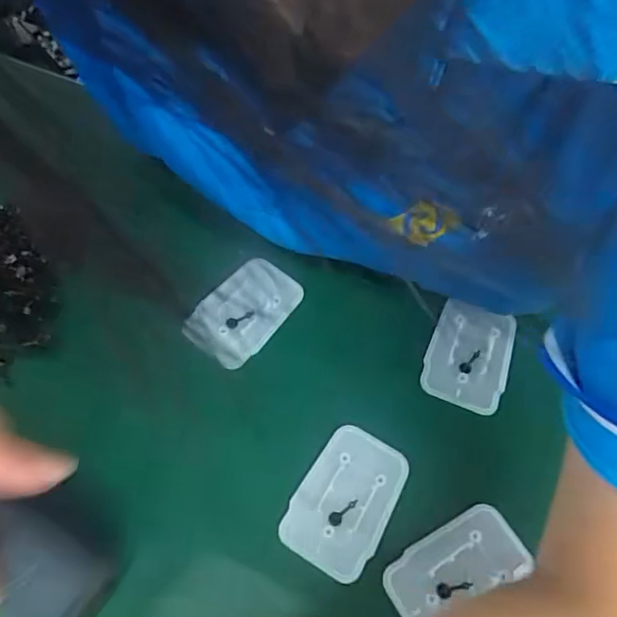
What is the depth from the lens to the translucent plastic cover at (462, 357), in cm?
31.7
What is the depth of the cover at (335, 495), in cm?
27.8
